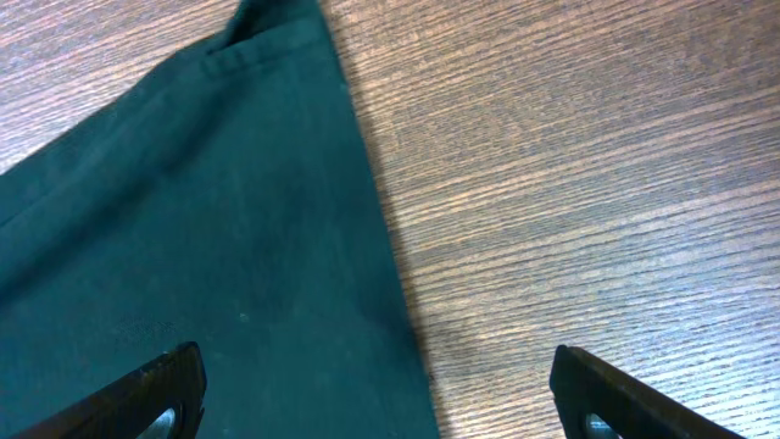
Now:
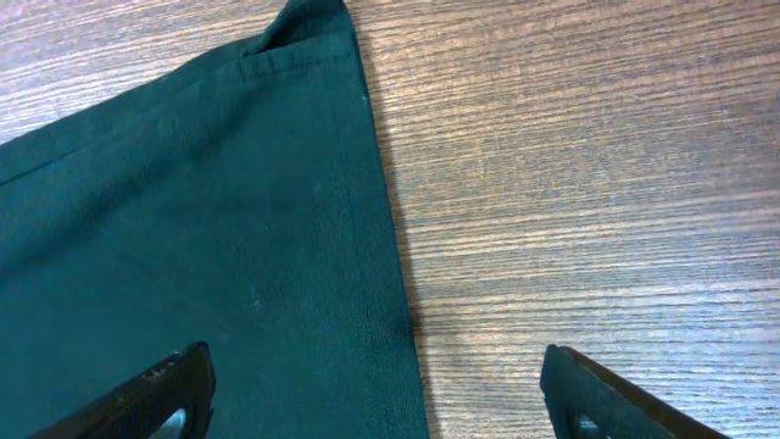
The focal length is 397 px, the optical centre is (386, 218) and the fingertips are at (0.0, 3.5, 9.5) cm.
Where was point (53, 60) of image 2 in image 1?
out of view
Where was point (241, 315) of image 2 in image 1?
[230, 329]
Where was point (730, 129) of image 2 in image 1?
[627, 61]
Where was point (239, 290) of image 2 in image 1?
[223, 304]
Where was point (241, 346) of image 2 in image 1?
[234, 361]
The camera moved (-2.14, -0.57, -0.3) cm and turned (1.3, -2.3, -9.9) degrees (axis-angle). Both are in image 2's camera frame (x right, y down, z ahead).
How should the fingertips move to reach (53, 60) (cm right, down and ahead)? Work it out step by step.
Match in image 1: out of view, so can't triangulate
Depth ≈ 19.5 cm
Right of the camera ≈ -16.6 cm
Down from the camera ≈ -7.9 cm
Offset = (right, down, depth) - fingertips = (-16.6, -7.9, 19.5) - (0.0, 3.5, 9.5) = (-16.6, -11.4, 10.0) cm
Is that point where the fingertips would close? no
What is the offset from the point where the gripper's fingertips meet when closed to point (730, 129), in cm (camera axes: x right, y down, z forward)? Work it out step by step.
Match in image 1: (627, 61)
Lens distortion: small
Corrected for the turn = (627, 61) rotated by (-1.3, 2.3, 9.9) degrees = (671, 113)
Disparity in x = 671 - 730 = -59 px
Pixels from centre = 671 - 386 = 285 px
Depth = (focal length * move right - pixels from centre * move ahead) / disparity = (397 * (-2.14) - 285 * (-0.3)) / (-59) = (-849.58 - (-85.5)) / (-59) = -764.08 / (-59) = 13.0 cm
Right of the camera ≈ 11.5 cm
Down from the camera ≈ -2.9 cm
Offset = (right, down, depth) - fingertips = (11.5, -2.9, 13.0) - (0.0, 3.5, 9.5) = (11.5, -6.4, 3.5) cm
Is that point where the fingertips would close? no
